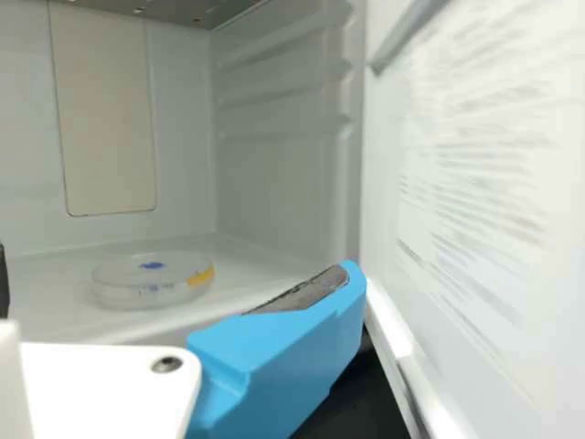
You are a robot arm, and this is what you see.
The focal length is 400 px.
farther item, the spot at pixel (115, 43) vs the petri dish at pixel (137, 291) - the spot at pixel (115, 43)
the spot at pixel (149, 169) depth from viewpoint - 0.531m
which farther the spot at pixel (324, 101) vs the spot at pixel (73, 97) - the spot at pixel (73, 97)
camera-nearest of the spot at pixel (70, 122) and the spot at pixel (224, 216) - the spot at pixel (70, 122)
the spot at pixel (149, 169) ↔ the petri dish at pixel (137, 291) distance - 0.265m
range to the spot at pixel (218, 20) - 0.507m
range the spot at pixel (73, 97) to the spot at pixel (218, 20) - 0.200m
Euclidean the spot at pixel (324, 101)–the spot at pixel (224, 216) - 0.263m
